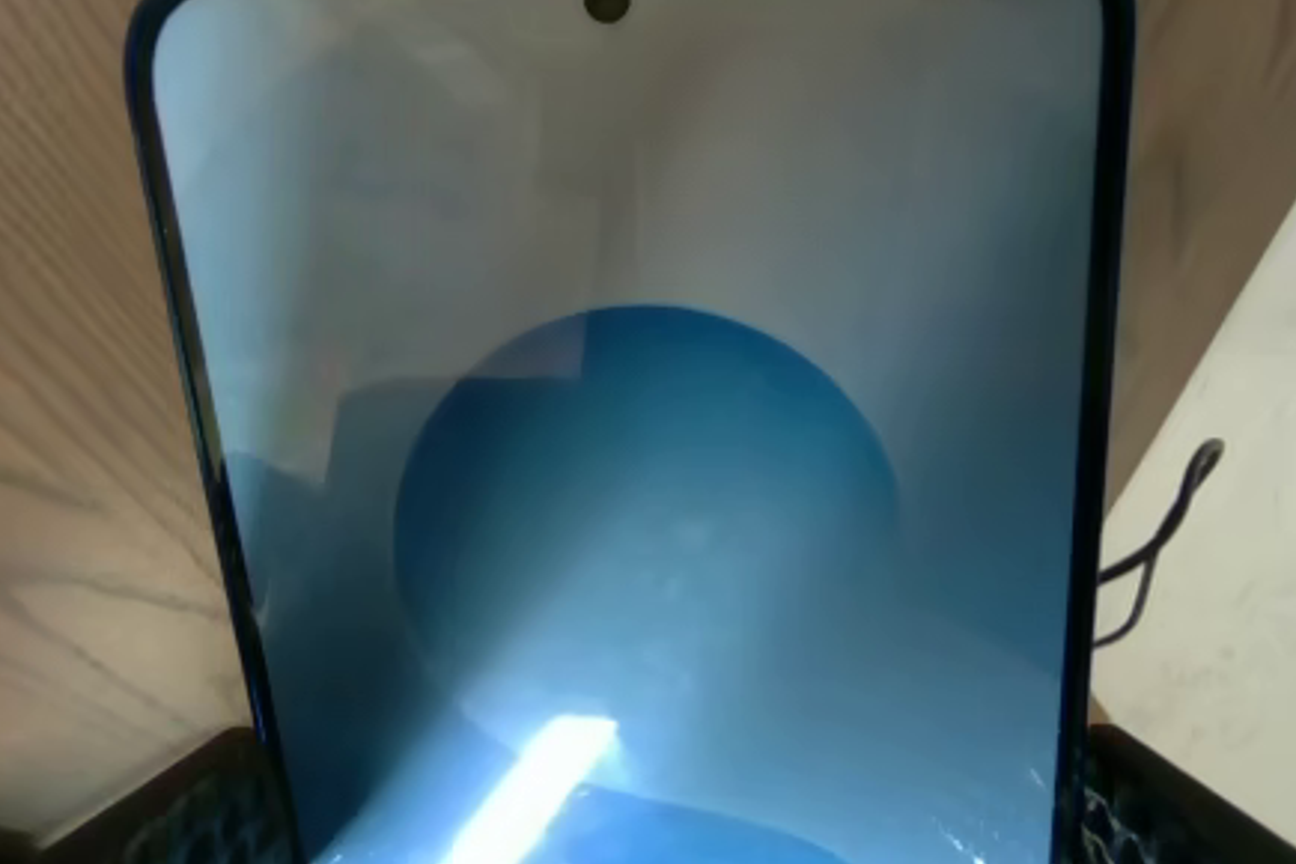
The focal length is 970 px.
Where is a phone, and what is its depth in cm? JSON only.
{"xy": [633, 195], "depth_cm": 7.3}
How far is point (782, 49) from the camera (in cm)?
6.9
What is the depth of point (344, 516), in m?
0.083
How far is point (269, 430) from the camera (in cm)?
8.1
